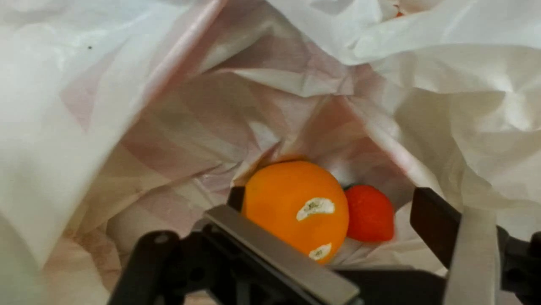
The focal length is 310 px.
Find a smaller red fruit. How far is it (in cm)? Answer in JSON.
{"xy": [371, 216], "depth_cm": 23.1}
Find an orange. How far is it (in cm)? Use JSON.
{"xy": [291, 203], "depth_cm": 19.1}
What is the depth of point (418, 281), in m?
0.089
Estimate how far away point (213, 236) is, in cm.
10.8
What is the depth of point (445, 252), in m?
0.132
